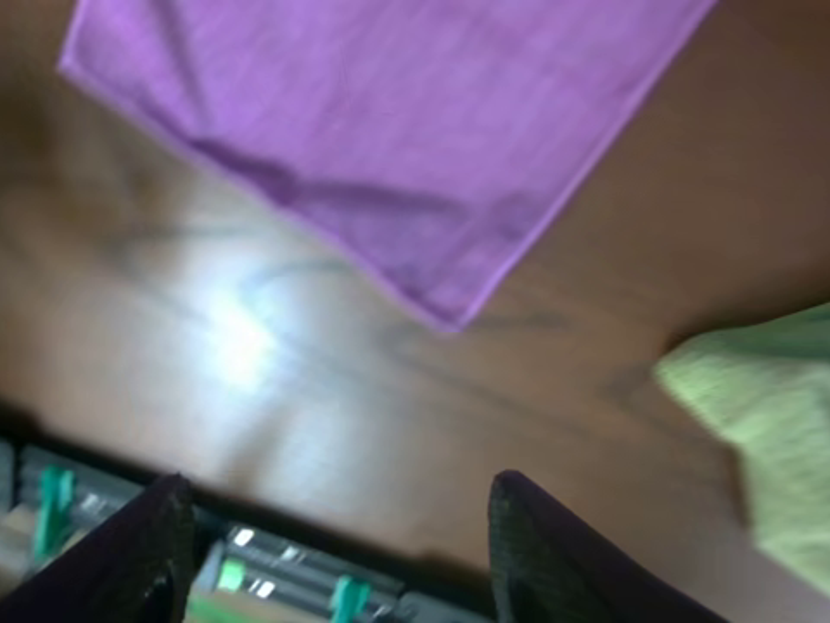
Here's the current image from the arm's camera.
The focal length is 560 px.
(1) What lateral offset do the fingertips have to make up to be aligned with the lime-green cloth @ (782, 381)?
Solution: Roughly 8.1 inches right for the lime-green cloth @ (782, 381).
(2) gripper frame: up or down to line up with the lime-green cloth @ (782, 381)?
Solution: For pointing at the lime-green cloth @ (782, 381), the required vertical shift in the gripper frame is down.
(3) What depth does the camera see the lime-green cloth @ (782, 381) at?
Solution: Looks like 10.0 inches.
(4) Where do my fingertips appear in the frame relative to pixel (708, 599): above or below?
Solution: In the frame, the fingertips are above pixel (708, 599).
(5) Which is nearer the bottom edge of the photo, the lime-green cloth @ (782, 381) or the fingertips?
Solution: The fingertips are nearer the bottom of the photo than the lime-green cloth @ (782, 381).
